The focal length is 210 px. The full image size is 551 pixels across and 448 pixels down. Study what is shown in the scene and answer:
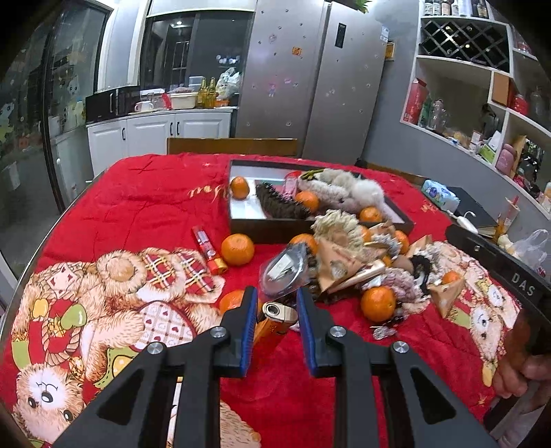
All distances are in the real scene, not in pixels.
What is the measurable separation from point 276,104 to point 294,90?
14.4cm

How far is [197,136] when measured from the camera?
144.7cm

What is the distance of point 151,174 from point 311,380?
469mm

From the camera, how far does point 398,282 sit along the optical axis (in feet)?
0.652

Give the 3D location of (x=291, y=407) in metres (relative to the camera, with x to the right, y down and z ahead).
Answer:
(0.012, 0.134, 0.126)

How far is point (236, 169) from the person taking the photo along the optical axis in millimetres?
409

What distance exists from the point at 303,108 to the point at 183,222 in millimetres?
1175

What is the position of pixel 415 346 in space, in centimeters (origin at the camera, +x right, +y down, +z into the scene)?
(15.6, 12.3, 17.3)

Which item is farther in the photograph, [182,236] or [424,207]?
[424,207]

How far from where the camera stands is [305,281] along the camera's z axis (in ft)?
0.621

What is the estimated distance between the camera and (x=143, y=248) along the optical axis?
8.99 inches

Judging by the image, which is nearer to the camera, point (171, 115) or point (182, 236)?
point (182, 236)

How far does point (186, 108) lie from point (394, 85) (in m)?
1.544

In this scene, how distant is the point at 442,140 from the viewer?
75.5cm

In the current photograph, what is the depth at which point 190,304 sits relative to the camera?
186mm

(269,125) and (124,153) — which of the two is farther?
(124,153)

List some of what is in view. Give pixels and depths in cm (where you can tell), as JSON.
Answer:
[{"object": "clear plastic blister pack", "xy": [284, 271]}, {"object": "metal cap", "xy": [281, 312], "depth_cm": 10.9}]

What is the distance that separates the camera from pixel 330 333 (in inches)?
2.96
